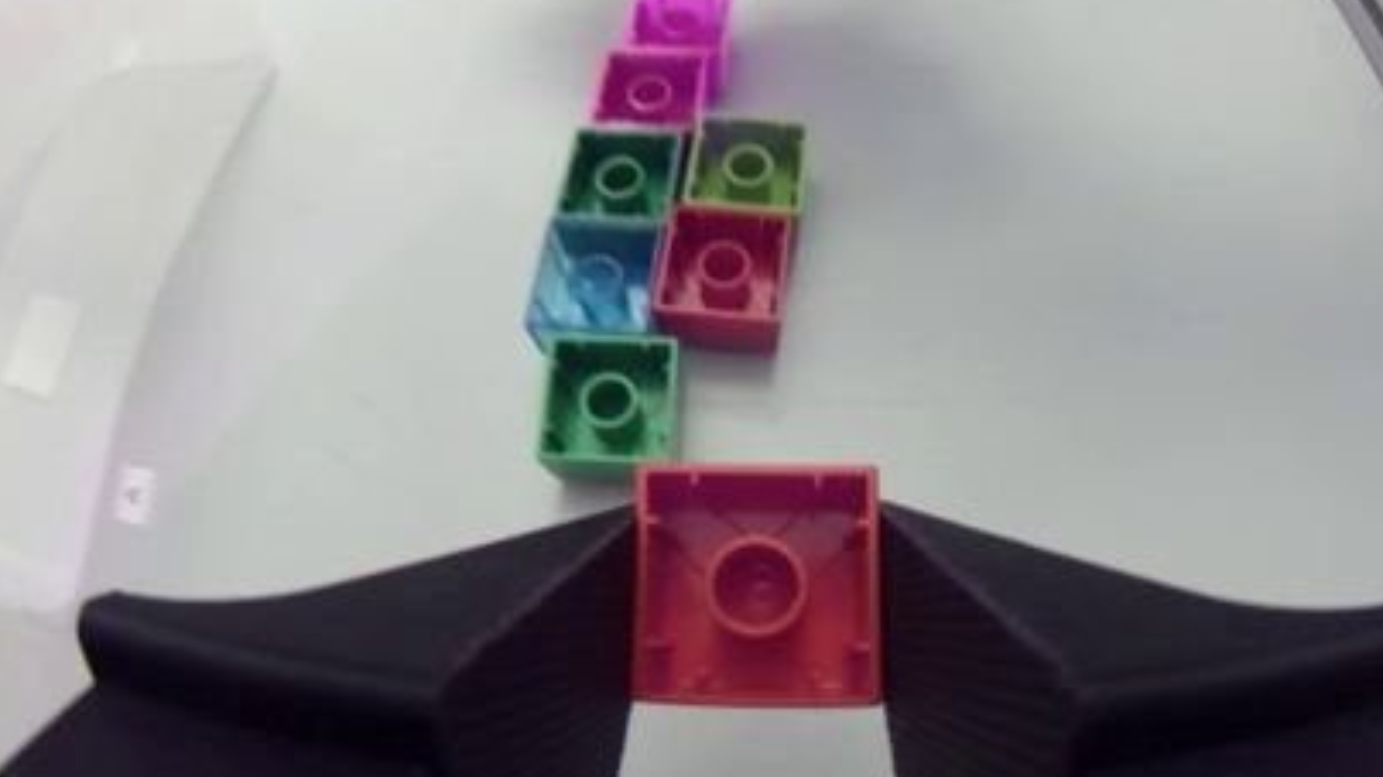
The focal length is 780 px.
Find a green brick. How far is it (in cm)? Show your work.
Pixel: (607, 429)
Endpoints: (542, 407), (676, 407)
Size in the image = 676 - 542 = 134 px
True size ≈ 3.3 cm
Distance = focal length × true size / size in the image = 780 × 3.3 / 134 = 19.2 cm
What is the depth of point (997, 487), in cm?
19.3
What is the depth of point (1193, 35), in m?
0.274
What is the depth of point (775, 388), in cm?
20.5
